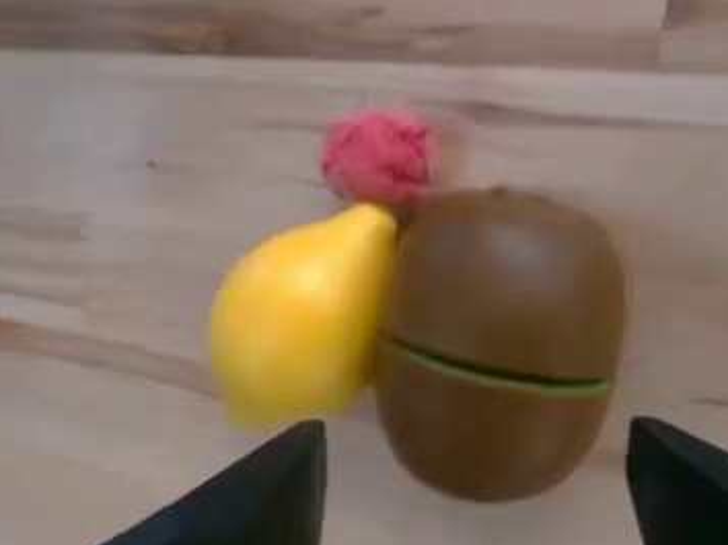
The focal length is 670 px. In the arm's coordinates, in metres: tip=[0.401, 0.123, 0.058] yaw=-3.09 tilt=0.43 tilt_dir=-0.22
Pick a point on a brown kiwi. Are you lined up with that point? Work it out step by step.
Brown kiwi: pixel (496, 342)
Spot straight below the gripper: (515, 411)
Offset right in the picture ≈ -0.004 m
Offset up in the picture ≈ 0.013 m
Picture right, in the arm's axes = (cos(yaw), sin(yaw)) = (cos(-3.09), sin(-3.09)) = (-0.999, -0.052)
Picture up, in the arm's axes = (-sin(yaw), cos(yaw)) = (0.052, -0.999)
Move = offset right × picture right + offset up × picture up = -0.004 × (-0.999, -0.052) + 0.013 × (0.052, -0.999) = (0.005, -0.013) m
Target = tip + move = (0.401, 0.123) + (0.005, -0.013) = (0.406, 0.110) m
Distance to move = √(0.005² + (-0.013)²) = 0.014 m
Lined up (within 0.02 m)? 0.014 < 0.02, so yes
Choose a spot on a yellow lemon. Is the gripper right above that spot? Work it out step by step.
Yellow lemon: pixel (299, 315)
Spot straight below the gripper: (515, 411)
Offset right in the picture ≈ -0.051 m
Offset up in the picture ≈ 0.012 m
Picture right, in the arm's axes = (cos(yaw), sin(yaw)) = (cos(-3.09), sin(-3.09)) = (-0.999, -0.052)
Picture up, in the arm's axes = (-sin(yaw), cos(yaw)) = (0.052, -0.999)
Move = offset right × picture right + offset up × picture up = -0.051 × (-0.999, -0.052) + 0.012 × (0.052, -0.999) = (0.052, -0.009) m
Target = tip + move = (0.401, 0.123) + (0.052, -0.009) = (0.453, 0.114) m
Distance to move = √(0.052² + (-0.009)²) = 0.053 m
Lined up (within 0.02 m)? 0.053 ≥ 0.02, so no
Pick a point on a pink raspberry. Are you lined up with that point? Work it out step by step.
Pink raspberry: pixel (377, 157)
Spot straight below the gripper: (515, 411)
Offset right in the picture ≈ -0.041 m
Offset up in the picture ≈ 0.046 m
Picture right, in the arm's axes = (cos(yaw), sin(yaw)) = (cos(-3.09), sin(-3.09)) = (-0.999, -0.052)
Picture up, in the arm's axes = (-sin(yaw), cos(yaw)) = (0.052, -0.999)
Move = offset right × picture right + offset up × picture up = -0.041 × (-0.999, -0.052) + 0.046 × (0.052, -0.999) = (0.043, -0.044) m
Target = tip + move = (0.401, 0.123) + (0.043, -0.044) = (0.444, 0.079) m
Distance to move = √(0.043² + (-0.044)²) = 0.062 m
Lined up (within 0.02 m)? 0.062 ≥ 0.02, so no
